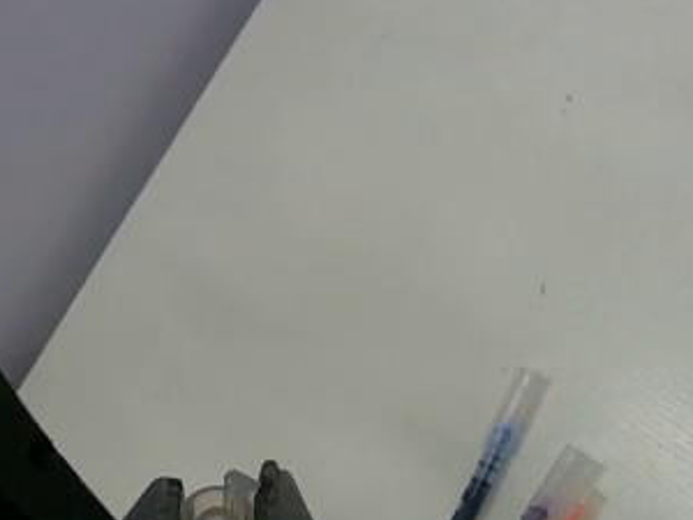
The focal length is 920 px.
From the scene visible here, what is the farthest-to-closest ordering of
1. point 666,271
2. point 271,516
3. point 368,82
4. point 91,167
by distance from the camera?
1. point 91,167
2. point 368,82
3. point 666,271
4. point 271,516

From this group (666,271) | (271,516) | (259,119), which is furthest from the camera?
(259,119)

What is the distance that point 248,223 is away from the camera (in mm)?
625

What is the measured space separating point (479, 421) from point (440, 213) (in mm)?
128

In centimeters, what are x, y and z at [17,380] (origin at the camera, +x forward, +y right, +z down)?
(78.3, -29.3, 10.6)

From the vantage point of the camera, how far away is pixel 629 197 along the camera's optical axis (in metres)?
0.442

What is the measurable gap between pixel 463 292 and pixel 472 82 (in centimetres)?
13.5

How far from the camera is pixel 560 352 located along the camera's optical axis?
0.428m

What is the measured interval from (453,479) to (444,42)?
10.75 inches

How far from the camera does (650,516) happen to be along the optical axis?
0.366m

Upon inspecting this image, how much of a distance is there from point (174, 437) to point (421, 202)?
217mm

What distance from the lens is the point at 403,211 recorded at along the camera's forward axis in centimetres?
53.5

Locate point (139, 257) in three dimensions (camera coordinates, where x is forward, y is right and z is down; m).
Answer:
(0.698, -0.160, -0.002)

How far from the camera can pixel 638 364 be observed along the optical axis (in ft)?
1.315

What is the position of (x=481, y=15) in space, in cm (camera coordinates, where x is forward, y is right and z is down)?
(56.4, 7.7, -14.1)

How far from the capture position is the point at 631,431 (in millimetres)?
388

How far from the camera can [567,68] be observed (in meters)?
0.503

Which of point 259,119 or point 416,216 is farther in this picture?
point 259,119

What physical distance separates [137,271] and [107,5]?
0.203 m

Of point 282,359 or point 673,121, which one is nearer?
point 673,121

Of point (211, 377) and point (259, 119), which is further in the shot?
point (259, 119)

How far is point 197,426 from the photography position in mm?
567

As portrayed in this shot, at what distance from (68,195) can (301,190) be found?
24.5 cm
